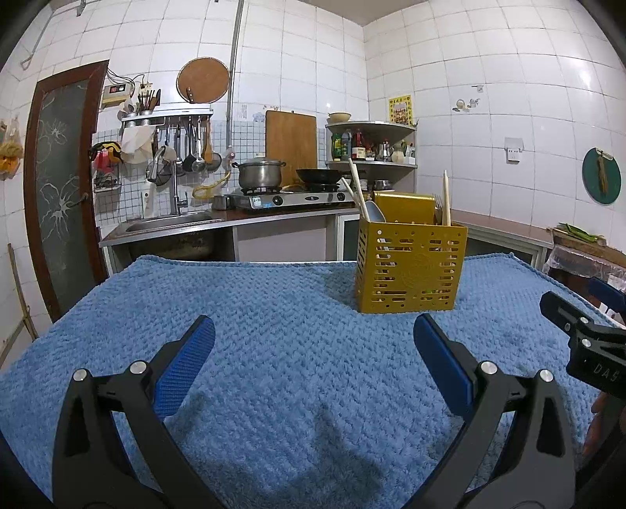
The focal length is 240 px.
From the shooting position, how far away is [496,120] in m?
1.11

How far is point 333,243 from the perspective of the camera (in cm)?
141.5

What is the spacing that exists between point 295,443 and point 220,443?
0.06 metres

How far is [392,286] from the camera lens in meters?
0.32

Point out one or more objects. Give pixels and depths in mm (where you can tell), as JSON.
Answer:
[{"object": "wok", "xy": [319, 176], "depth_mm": 1462}, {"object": "door", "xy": [63, 188]}, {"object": "pot", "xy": [259, 174], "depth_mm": 1229}, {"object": "sink", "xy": [171, 223]}, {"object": "light spoon", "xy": [375, 211], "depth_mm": 355}, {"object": "yellow perforated utensil holder", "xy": [409, 268], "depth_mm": 308}]

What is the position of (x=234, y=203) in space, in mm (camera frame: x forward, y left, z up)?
(1337, 452, 268)

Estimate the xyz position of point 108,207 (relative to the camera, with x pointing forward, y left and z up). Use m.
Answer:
(1.077, 1.251, 0.260)

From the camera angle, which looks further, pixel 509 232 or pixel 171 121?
pixel 171 121

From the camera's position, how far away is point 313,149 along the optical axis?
5.881ft

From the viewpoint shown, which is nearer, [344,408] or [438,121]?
[344,408]

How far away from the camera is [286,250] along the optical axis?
1281 mm

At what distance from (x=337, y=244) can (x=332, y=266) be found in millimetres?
909

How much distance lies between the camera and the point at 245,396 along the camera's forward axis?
0.18m

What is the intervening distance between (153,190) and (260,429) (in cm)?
147.3

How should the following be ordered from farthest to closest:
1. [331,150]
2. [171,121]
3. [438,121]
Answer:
[331,150] → [438,121] → [171,121]

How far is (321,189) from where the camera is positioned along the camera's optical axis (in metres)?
1.47

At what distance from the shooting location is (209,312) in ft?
1.03

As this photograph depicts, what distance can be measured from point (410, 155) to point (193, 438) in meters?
2.04
